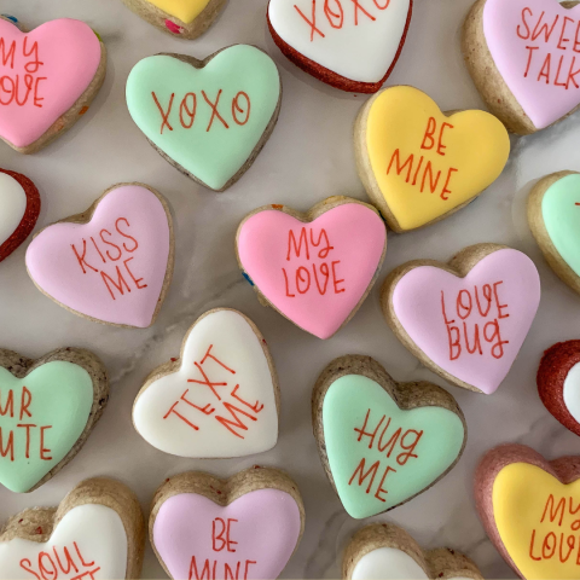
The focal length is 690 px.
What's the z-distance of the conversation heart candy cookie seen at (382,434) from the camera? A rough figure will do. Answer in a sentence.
Relative to the camera, the conversation heart candy cookie seen at (382,434) sits at a depth of 21 cm.
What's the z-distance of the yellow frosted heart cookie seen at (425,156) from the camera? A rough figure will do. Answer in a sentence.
Relative to the camera, the yellow frosted heart cookie seen at (425,156) sits at a depth of 21 cm.
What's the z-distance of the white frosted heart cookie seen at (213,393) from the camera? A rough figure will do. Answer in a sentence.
Relative to the camera, the white frosted heart cookie seen at (213,393) sits at a depth of 21 cm.
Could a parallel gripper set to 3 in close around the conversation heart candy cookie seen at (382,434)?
yes
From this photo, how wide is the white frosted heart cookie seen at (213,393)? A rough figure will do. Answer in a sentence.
The true width of the white frosted heart cookie seen at (213,393) is 5 cm.
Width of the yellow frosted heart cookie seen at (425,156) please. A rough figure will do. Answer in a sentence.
Edge to edge, the yellow frosted heart cookie seen at (425,156) spans 5 cm.
